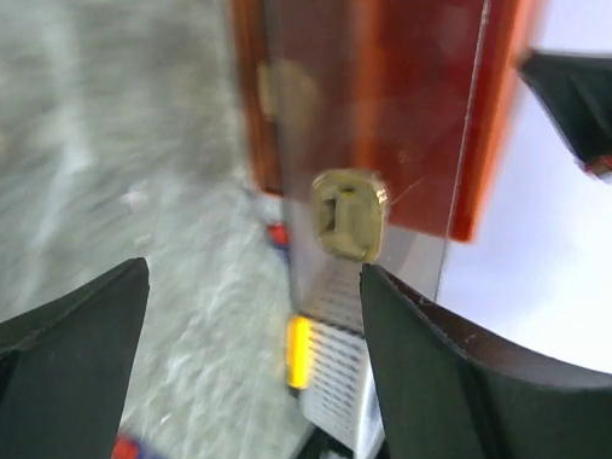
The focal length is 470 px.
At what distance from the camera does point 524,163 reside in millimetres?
743

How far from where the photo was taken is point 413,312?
4.02 inches

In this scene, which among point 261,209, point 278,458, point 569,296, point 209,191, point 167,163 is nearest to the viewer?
point 167,163

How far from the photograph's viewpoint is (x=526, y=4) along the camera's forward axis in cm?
21.1

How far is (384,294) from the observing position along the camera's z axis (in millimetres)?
122

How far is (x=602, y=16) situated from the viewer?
2.100ft

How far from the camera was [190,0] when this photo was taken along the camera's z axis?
228 millimetres

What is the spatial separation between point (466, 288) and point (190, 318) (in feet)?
2.16

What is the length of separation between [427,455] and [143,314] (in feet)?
0.30

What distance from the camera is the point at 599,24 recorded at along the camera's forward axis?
64.4 centimetres

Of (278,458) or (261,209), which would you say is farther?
(278,458)

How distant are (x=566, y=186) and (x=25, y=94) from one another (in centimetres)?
74.9

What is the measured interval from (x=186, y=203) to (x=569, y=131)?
0.27 metres

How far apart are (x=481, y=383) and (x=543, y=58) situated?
0.32m

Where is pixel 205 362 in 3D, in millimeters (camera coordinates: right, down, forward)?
(-72, 96, 337)

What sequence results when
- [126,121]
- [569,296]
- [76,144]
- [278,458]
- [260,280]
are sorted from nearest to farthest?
[76,144], [126,121], [260,280], [278,458], [569,296]

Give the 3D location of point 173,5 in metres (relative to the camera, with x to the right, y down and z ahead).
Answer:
(-0.063, -0.107, 0.218)

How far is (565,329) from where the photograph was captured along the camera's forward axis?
0.80 metres

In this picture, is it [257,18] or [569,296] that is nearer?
[257,18]

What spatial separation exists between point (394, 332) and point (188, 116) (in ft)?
0.60

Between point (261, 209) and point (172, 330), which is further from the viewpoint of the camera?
point (261, 209)

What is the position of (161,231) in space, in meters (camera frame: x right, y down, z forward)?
(-0.079, 0.001, 0.254)

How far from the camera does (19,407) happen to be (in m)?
0.07
